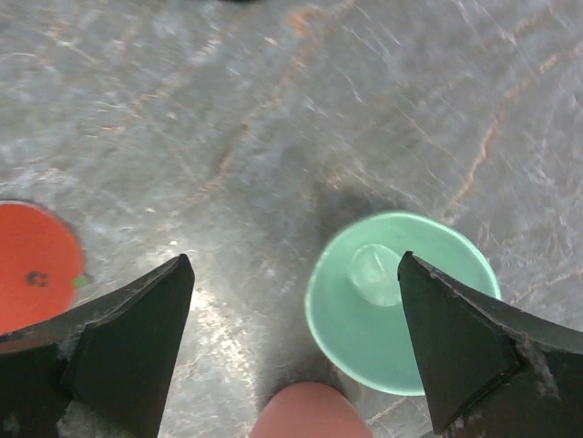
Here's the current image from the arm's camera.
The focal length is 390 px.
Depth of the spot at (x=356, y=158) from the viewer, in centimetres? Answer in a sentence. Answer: The camera is separated from the spot at (x=356, y=158) by 24 centimetres.
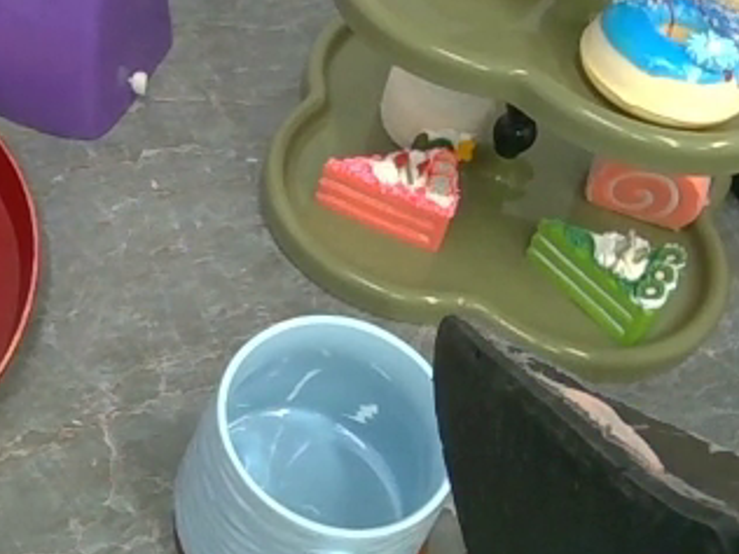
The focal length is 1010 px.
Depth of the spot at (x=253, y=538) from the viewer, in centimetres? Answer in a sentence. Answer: The camera is separated from the spot at (x=253, y=538) by 36 centimetres.
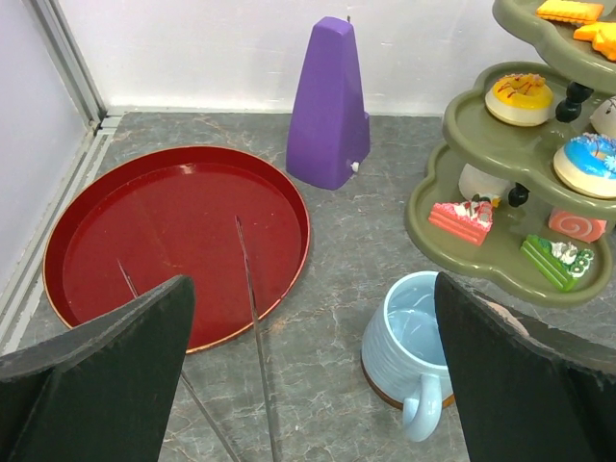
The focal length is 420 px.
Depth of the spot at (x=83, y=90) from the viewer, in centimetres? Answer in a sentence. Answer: The camera is separated from the spot at (x=83, y=90) by 66 centimetres.
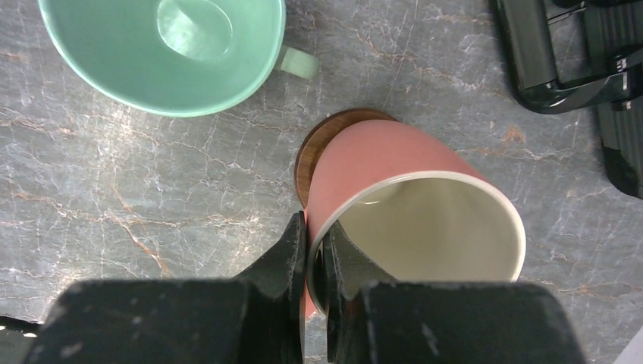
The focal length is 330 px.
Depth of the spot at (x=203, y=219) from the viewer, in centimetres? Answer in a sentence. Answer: The camera is separated from the spot at (x=203, y=219) by 23 centimetres.
